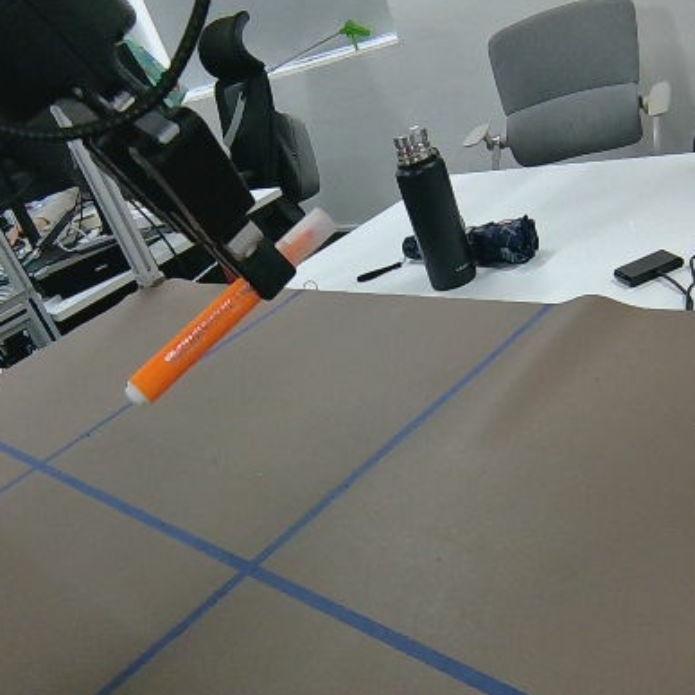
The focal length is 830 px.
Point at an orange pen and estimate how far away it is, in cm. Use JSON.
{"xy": [313, 230], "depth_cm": 38.7}
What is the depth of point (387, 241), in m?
1.507
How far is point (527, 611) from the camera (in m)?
0.479
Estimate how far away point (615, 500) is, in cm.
53.5
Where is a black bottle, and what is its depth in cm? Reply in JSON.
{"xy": [424, 185], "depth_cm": 114.5}
